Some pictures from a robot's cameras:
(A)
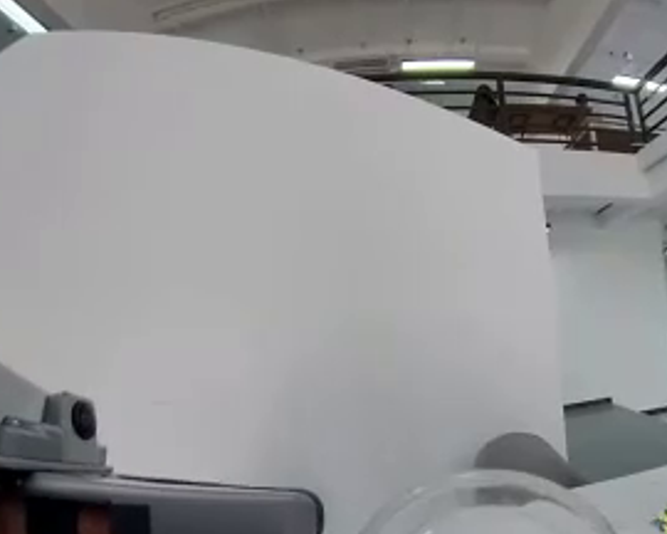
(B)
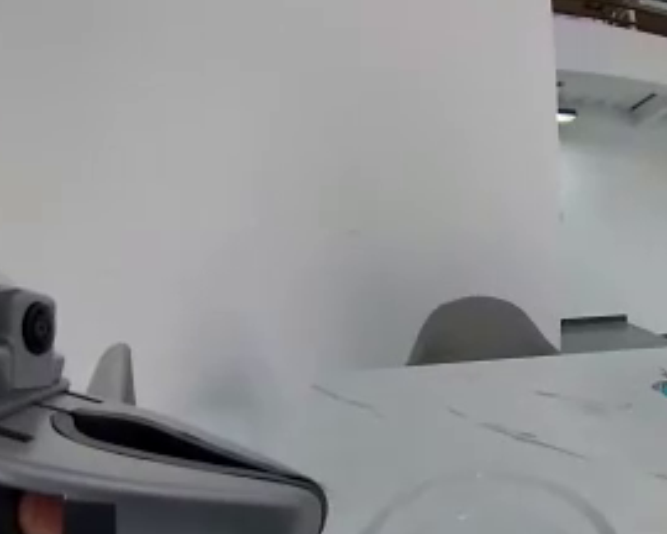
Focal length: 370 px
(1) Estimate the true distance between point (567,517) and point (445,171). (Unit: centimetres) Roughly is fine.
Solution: 139
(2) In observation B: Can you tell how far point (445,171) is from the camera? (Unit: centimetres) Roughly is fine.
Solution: 134
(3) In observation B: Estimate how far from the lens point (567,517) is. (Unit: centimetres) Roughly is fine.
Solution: 6
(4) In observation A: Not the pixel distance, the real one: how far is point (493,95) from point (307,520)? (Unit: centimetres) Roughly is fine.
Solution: 420
